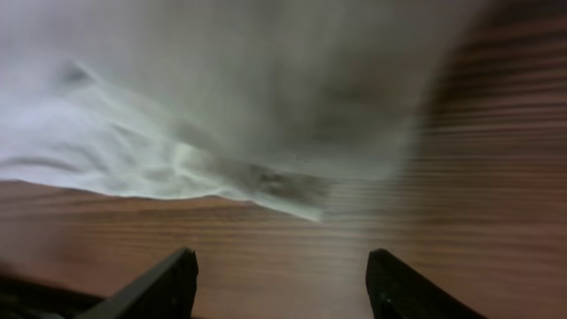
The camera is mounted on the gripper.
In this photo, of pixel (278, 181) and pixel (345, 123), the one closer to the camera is pixel (345, 123).
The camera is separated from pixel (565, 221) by 11.2 cm.
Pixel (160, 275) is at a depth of 7.1 cm.
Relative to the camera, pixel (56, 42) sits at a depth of 12.0 cm.
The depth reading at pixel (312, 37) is 9.2 cm.
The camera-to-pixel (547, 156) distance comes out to 9.7 cm.
